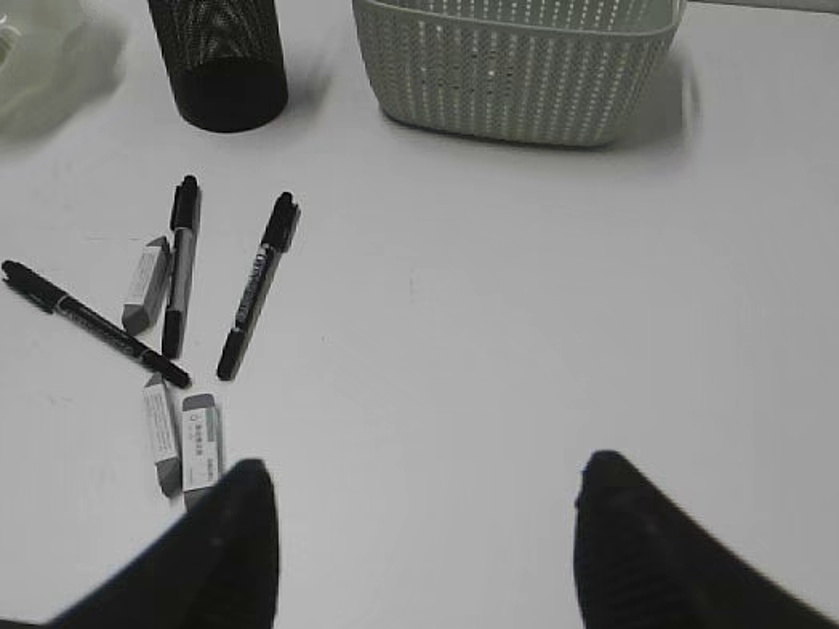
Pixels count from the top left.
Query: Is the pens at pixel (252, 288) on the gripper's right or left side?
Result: The answer is left.
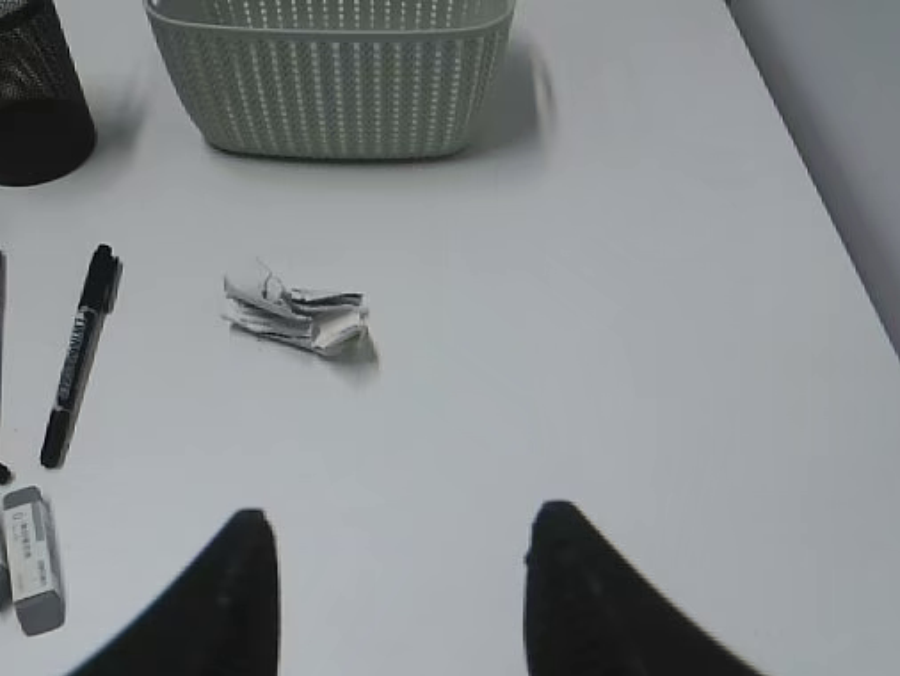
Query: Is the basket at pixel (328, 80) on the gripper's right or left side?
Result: The answer is left.
